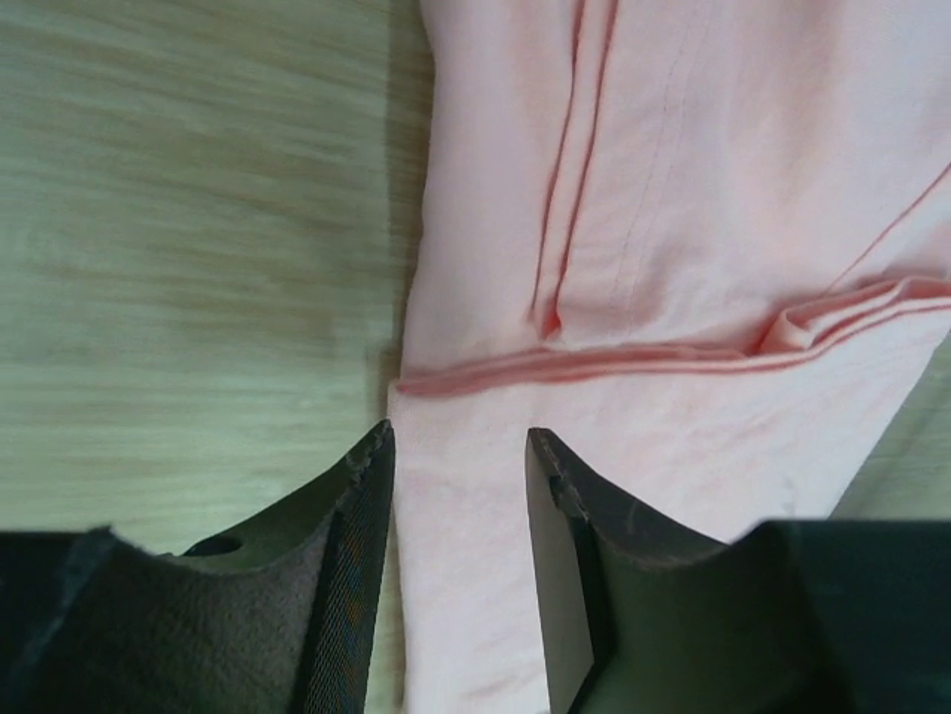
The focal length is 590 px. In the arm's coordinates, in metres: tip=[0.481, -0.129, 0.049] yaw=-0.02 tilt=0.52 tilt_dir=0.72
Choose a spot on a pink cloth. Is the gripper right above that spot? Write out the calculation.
Pink cloth: pixel (685, 259)
Where the gripper would land: (433, 386)
Error right in the image ≈ 0.078 m
Error up in the image ≈ 0.030 m
Image right, in the arm's axes = (cos(yaw), sin(yaw)) = (cos(-0.02), sin(-0.02)) = (1.000, -0.020)
Image up, in the arm's axes = (-sin(yaw), cos(yaw)) = (0.020, 1.000)
Move = error right · image right + error up · image up = 0.078 · (1.000, -0.020) + 0.030 · (0.020, 1.000) = (0.079, 0.028) m
Goal = tip + move = (0.481, -0.129) + (0.079, 0.028) = (0.560, -0.101) m
Length of the move = √(0.079² + 0.028²) = 0.084 m
Lined up (within 0.02 m)? 0.084 ≥ 0.02, so no
